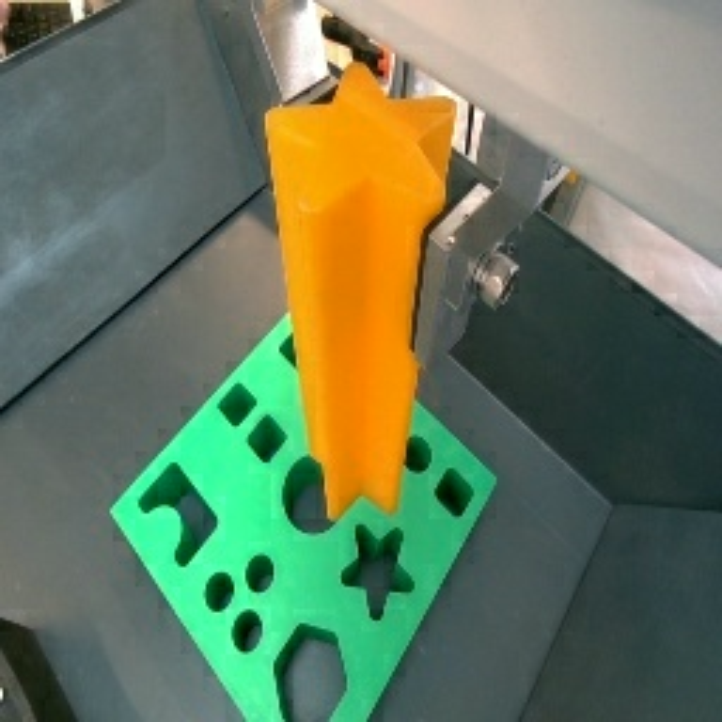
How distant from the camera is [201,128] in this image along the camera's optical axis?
1.760 feet

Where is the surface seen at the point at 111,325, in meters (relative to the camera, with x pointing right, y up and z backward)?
(-0.272, 0.030, -0.493)

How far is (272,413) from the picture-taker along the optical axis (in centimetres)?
39.6

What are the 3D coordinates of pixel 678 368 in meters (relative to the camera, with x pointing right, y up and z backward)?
(0.241, -0.004, -0.322)

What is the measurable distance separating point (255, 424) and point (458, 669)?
0.23 m

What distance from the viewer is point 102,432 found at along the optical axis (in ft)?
1.44

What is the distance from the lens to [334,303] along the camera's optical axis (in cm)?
13.0

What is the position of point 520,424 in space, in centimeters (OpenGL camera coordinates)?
(17.3, -4.9, -45.4)

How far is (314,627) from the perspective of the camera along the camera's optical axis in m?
0.33

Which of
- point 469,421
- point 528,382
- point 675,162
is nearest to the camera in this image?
point 675,162

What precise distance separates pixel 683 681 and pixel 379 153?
0.34 metres

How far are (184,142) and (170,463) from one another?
1.009ft

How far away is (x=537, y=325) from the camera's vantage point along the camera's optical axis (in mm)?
393

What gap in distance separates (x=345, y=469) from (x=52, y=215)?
1.423ft

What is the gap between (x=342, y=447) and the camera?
7.13 inches

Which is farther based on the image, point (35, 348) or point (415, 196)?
point (35, 348)

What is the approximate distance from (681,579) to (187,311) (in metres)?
0.50

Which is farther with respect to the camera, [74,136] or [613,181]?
[74,136]

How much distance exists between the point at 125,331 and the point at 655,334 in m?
0.51

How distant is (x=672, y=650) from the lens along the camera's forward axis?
0.31 m

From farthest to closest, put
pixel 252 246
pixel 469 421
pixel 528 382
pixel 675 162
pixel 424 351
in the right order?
pixel 252 246 > pixel 469 421 > pixel 528 382 > pixel 424 351 > pixel 675 162

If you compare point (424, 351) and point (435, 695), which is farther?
point (435, 695)

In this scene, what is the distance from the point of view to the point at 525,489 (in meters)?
0.42
